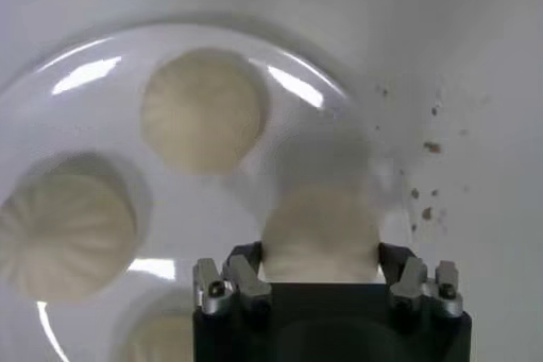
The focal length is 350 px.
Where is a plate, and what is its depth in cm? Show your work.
Position in the image: (98, 73)
Endpoints: (93, 41), (190, 287)
Apparent size = √((190 − 93)² + (287 − 41)²) = 264 px
True size ≈ 20.2 cm
Depth = focal length × true size / apparent size = 350 × 20.2 / 264 = 26.8 cm
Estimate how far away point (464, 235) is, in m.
0.320
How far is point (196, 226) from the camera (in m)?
0.276
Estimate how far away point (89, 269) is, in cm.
25.2
